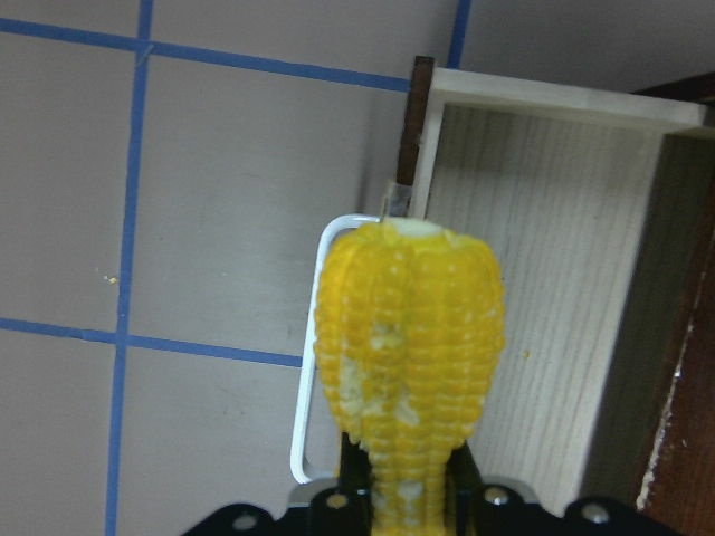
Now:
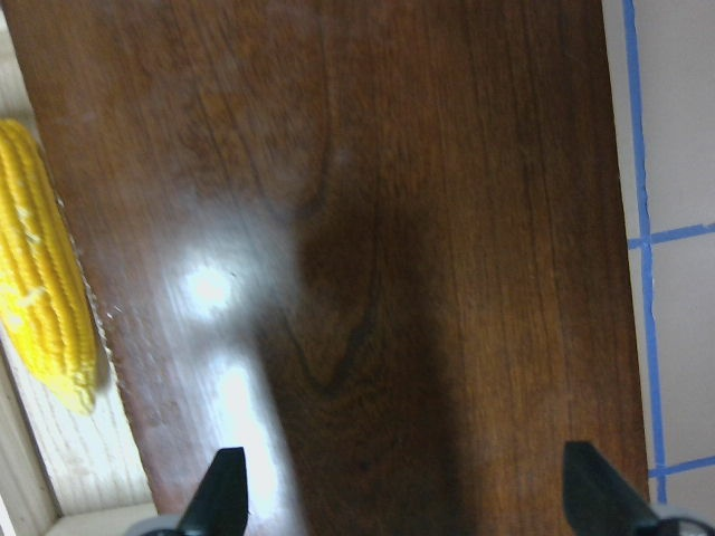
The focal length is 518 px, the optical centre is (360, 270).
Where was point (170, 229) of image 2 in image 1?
out of view
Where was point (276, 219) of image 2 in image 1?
out of view
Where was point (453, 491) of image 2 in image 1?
out of view
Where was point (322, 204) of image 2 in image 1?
out of view
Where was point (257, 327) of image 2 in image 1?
out of view
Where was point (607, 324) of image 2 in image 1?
out of view
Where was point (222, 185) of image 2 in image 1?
out of view
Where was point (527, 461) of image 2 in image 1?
out of view
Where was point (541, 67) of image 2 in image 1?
out of view
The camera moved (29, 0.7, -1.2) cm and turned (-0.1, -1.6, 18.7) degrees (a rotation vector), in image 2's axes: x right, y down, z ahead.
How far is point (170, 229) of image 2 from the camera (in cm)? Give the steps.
Match in image 1: out of view, so can't triangulate
Depth ≈ 24.1 cm
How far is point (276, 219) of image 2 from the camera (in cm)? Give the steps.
Match in image 1: out of view, so can't triangulate
Depth ≈ 24.3 cm
